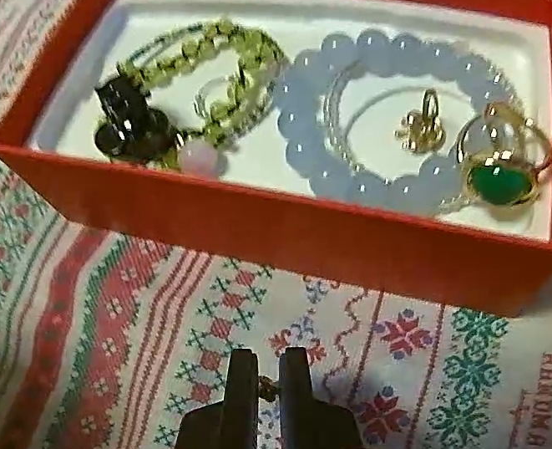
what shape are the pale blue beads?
round, like small balls
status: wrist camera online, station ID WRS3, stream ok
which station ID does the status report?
The station ID is WRS3.
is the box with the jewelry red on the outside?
yes, it's red
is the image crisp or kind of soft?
It's fairly soft, with fine details on the jewelry looking blurred.
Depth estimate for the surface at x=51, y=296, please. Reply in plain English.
About 19.0 centimetres from the camera.
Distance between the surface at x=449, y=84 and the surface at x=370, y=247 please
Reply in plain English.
~6.4 centimetres
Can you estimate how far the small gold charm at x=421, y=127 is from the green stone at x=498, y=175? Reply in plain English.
Best guess: 3.6 centimetres.
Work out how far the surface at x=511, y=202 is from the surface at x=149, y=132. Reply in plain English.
About 11.2 centimetres, straight-line.
